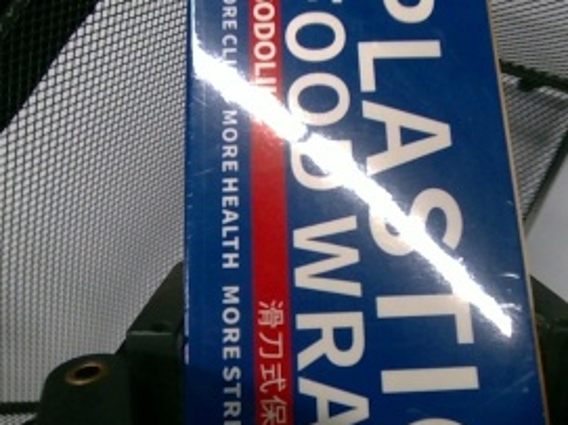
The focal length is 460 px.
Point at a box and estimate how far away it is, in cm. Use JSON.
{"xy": [363, 396], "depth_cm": 6.9}
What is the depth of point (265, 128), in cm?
7.7
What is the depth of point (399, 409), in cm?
6.9
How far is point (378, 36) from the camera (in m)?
0.081
